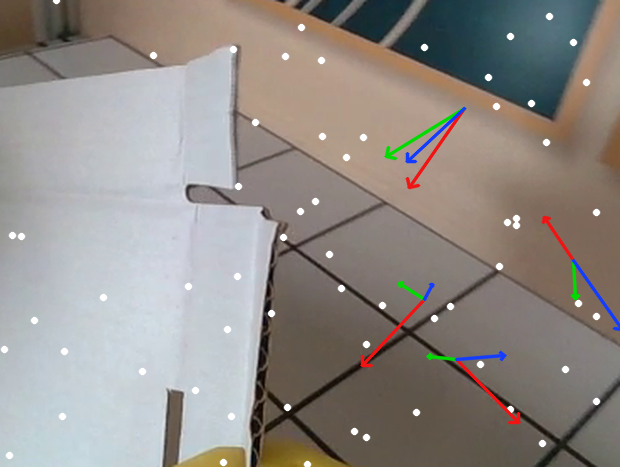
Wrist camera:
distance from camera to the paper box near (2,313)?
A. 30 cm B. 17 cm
B. 17 cm
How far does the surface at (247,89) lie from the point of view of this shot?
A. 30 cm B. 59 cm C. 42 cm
B. 59 cm
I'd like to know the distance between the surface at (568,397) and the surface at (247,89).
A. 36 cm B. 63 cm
A. 36 cm
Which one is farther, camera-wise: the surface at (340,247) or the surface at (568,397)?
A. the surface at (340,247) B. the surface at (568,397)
A. the surface at (340,247)
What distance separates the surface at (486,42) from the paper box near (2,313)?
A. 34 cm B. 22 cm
A. 34 cm
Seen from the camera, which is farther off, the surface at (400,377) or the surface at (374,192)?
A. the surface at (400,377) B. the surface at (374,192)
B. the surface at (374,192)
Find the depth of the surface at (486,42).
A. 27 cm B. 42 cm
B. 42 cm
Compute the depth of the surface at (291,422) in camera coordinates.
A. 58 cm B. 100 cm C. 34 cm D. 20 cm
C. 34 cm
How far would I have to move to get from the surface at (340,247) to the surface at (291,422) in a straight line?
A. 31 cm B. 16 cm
B. 16 cm
